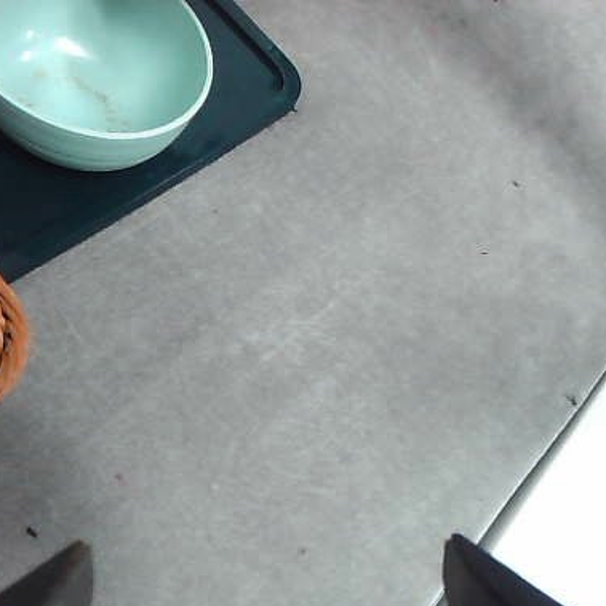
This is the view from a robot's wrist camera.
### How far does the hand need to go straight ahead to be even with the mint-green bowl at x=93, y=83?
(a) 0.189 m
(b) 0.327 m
b

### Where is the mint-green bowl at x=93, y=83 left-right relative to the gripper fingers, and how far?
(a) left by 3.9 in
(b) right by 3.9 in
a

